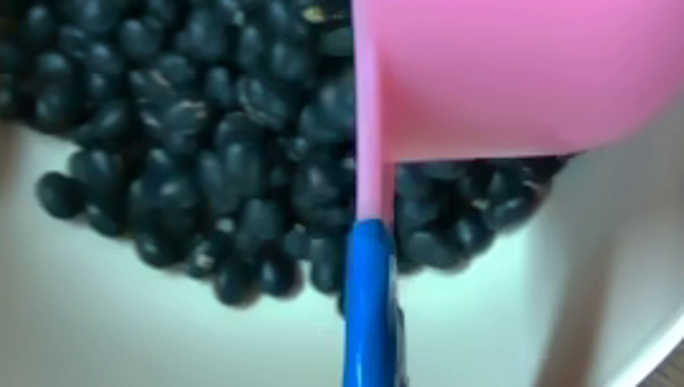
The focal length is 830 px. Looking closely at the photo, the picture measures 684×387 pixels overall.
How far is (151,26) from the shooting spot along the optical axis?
15.9cm

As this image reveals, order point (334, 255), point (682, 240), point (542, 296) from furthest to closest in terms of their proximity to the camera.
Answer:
point (334, 255), point (542, 296), point (682, 240)

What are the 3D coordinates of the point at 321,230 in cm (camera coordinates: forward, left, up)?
(16.2, 0.4, -0.7)

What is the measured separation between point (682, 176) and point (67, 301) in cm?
11.2

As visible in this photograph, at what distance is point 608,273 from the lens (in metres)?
0.128

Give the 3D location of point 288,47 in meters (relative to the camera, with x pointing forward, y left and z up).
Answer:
(0.148, 0.009, 0.026)

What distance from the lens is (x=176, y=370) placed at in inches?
5.96

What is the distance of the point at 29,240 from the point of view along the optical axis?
166 millimetres

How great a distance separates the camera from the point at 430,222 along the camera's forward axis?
6.25 inches

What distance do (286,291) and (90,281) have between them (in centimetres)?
3.9

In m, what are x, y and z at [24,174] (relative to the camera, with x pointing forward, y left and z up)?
(0.172, 0.065, 0.004)

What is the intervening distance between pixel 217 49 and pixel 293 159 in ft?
0.081

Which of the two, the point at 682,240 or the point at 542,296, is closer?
the point at 682,240

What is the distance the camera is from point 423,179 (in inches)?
6.18

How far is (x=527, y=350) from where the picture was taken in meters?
0.132

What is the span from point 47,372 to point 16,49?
6.7 cm

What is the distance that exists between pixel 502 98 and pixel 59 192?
109 millimetres

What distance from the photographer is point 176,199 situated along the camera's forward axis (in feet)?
0.537

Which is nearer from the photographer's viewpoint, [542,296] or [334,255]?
[542,296]

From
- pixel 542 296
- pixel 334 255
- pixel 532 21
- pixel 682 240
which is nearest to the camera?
pixel 532 21

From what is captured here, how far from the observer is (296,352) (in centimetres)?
15.8

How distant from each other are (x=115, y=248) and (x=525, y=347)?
0.087 metres
